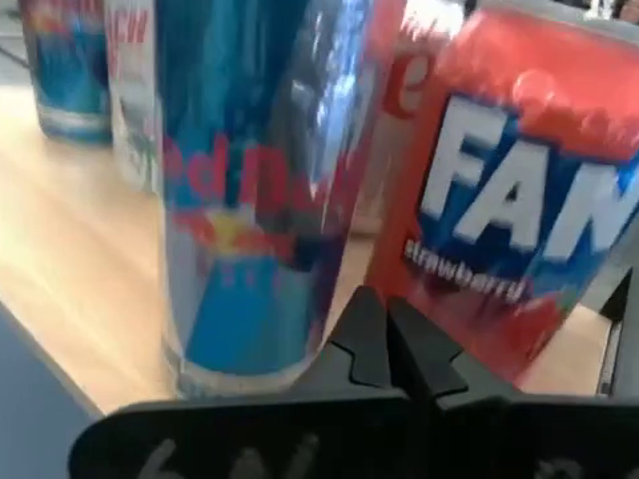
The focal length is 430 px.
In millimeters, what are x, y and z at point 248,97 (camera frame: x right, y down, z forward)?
(-14, -27, 84)

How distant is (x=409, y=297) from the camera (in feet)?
0.42

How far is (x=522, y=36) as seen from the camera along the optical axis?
0.330 ft

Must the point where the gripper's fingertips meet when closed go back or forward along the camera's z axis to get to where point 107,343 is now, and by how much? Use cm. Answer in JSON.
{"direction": "forward", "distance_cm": 5.1}

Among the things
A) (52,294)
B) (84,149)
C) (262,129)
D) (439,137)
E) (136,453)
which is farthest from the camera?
(84,149)

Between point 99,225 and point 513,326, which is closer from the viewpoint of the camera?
point 513,326

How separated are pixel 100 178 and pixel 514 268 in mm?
230

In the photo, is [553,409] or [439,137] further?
[439,137]

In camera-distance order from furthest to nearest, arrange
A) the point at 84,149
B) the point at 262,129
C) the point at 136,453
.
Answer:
the point at 84,149 > the point at 262,129 > the point at 136,453

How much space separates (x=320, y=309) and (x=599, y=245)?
3.03 inches

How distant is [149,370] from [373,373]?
0.373 feet

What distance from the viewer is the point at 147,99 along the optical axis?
203 mm

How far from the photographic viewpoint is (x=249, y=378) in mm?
124

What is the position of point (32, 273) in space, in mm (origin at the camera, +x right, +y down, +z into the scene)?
(-118, 14, 183)

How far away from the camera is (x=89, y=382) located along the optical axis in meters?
0.15

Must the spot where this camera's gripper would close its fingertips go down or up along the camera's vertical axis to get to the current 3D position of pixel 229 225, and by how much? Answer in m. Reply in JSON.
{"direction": "up", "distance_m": 0.022}

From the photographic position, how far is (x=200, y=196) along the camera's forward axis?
0.314ft

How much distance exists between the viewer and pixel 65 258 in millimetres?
193

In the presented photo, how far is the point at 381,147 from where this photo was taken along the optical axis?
20.2 centimetres

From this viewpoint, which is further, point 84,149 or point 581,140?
point 84,149

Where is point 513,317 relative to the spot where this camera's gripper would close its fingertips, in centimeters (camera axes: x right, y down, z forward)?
(3.7, 0.3, 1.0)

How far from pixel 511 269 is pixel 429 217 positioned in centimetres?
2.6

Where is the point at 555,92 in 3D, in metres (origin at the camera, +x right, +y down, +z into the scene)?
(0.054, -0.034, 0.095)

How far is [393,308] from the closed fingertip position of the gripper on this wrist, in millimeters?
16

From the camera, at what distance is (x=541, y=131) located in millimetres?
95

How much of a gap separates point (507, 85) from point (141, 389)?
143mm

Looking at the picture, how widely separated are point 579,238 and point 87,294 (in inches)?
6.95
